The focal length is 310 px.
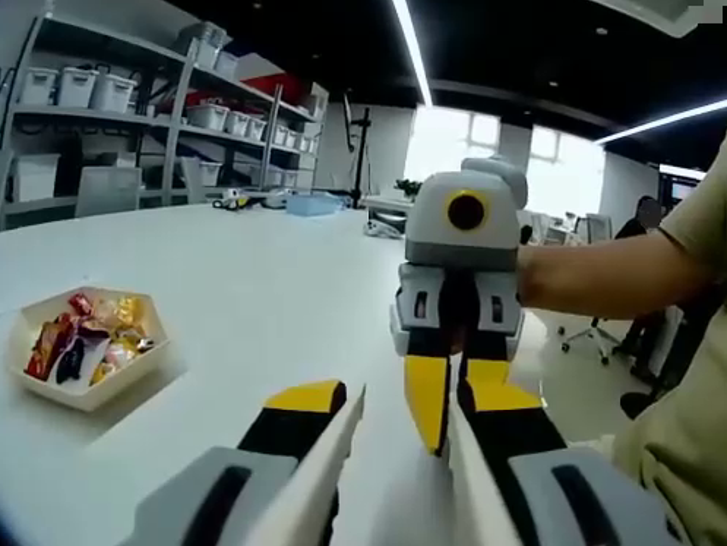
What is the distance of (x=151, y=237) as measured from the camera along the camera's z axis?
650 millimetres

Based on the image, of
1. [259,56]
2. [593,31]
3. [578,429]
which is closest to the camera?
[578,429]

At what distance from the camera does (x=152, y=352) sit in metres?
0.22

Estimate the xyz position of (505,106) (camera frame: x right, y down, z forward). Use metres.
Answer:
(2.396, -2.853, 4.328)

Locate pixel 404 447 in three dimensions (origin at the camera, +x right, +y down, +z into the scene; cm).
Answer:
(2.8, 13.8, 21.4)

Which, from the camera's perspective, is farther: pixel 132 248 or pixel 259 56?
pixel 259 56

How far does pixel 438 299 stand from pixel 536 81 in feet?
15.17

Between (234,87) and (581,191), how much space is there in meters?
5.61

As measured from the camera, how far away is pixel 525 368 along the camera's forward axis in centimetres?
166.5

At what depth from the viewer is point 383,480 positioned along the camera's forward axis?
18.0cm

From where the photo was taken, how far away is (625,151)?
12.706 feet

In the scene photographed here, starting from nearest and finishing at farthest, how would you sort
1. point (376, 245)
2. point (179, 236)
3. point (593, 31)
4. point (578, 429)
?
1. point (179, 236)
2. point (376, 245)
3. point (578, 429)
4. point (593, 31)

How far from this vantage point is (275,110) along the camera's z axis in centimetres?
320.0

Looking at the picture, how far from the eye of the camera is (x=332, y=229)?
111.4cm

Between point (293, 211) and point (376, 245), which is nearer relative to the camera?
point (376, 245)

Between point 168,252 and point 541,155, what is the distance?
5.71 m

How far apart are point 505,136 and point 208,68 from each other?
4829mm

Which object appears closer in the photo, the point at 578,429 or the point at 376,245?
the point at 376,245

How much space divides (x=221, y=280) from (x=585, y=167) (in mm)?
5995

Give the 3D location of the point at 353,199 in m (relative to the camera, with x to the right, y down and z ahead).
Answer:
(-0.079, -0.530, 2.207)

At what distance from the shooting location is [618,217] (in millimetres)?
4174

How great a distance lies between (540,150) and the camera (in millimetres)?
4523

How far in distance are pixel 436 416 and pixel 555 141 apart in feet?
19.52
